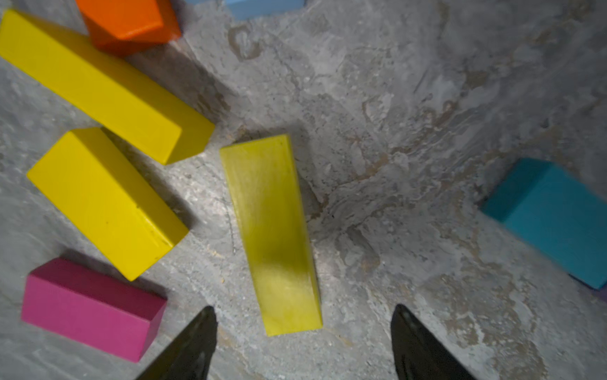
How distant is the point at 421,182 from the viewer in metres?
0.11

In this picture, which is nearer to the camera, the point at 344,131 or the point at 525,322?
the point at 344,131

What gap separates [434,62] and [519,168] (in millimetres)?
61

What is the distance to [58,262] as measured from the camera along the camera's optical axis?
0.12 meters

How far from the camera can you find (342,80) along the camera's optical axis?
0.10 meters

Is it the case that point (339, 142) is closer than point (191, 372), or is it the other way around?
point (191, 372)

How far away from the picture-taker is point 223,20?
98 millimetres

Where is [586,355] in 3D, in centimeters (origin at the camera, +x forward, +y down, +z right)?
(13.8, 9.1, 16.7)

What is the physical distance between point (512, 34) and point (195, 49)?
5.33 inches

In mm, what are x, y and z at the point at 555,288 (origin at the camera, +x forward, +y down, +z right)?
(127, 50, 138)

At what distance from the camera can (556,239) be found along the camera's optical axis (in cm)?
10.4

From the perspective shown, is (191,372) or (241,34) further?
(241,34)

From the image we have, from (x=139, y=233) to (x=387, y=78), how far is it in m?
0.13

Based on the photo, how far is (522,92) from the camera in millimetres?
103

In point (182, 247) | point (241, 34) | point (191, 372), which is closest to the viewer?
point (191, 372)

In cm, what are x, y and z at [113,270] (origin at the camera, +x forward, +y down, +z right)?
(12.9, 4.1, -10.2)

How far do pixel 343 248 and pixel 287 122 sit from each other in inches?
2.58

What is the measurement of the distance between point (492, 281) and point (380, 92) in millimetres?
112

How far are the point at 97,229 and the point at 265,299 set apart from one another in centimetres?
8.1

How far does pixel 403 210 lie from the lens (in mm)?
117

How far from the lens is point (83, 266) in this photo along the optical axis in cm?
12.9

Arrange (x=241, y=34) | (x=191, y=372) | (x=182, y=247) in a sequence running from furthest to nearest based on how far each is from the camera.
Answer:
(x=182, y=247) > (x=241, y=34) > (x=191, y=372)

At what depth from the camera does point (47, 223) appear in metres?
0.12
